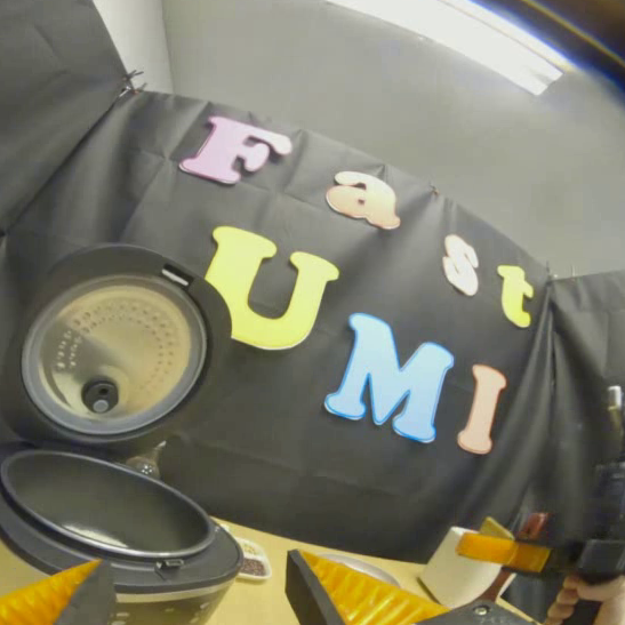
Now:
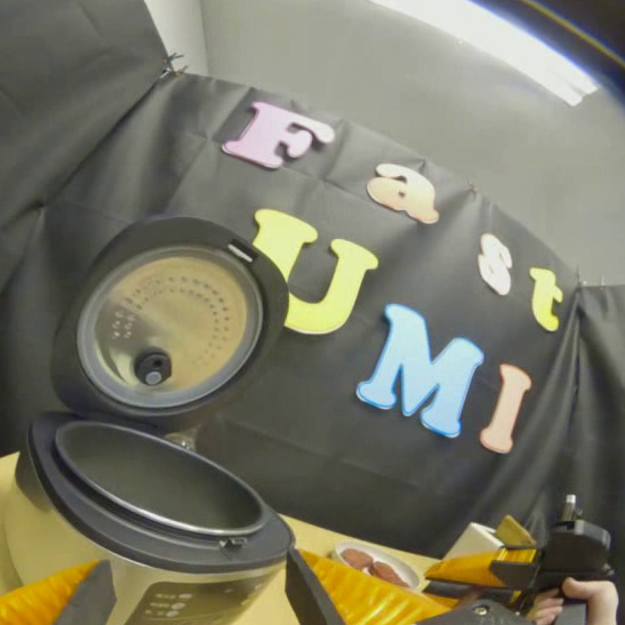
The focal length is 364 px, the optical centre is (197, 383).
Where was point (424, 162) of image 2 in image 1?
[384, 167]
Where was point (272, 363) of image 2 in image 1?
[236, 382]
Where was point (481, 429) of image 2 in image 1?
[457, 431]
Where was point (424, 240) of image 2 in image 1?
[386, 246]
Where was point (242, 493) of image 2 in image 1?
[191, 513]
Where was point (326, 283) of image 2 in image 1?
[287, 297]
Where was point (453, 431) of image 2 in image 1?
[427, 436]
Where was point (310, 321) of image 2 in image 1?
[272, 337]
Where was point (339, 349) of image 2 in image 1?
[306, 362]
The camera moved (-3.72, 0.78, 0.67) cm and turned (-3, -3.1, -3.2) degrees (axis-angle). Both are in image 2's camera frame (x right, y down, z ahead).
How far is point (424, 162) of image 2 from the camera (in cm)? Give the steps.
In image 1: (384, 167)
Lens distortion: too large to triangulate
Depth by eye ≈ 93.8 cm
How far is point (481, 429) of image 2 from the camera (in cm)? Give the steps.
In image 1: (457, 431)
Lens distortion: too large to triangulate
Depth by eye ≈ 87.9 cm
